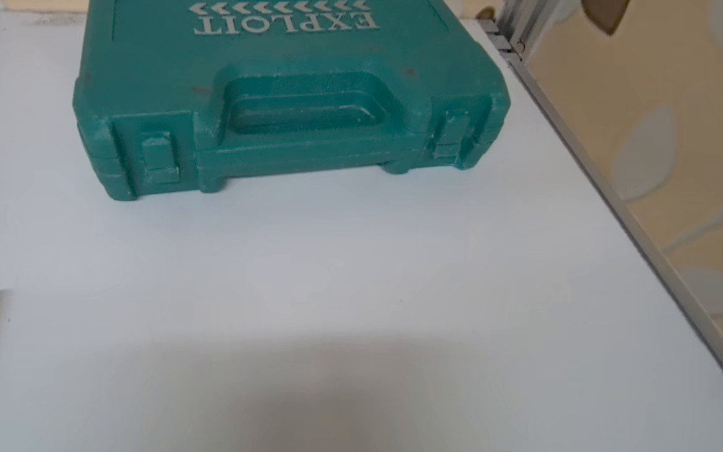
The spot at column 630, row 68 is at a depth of 0.378m.
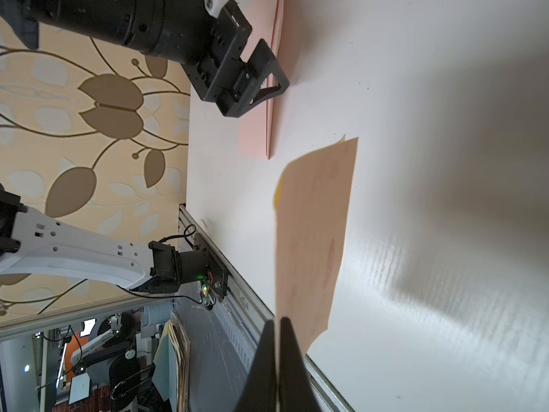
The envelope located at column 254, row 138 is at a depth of 0.332m.
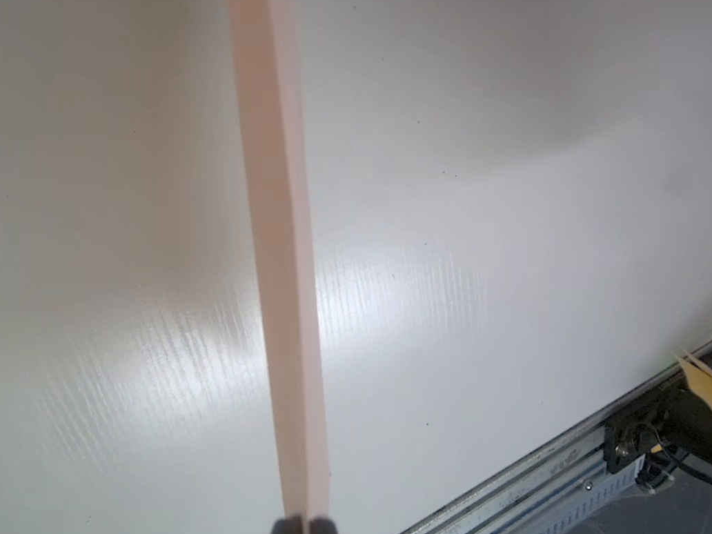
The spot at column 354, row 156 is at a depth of 0.284m.
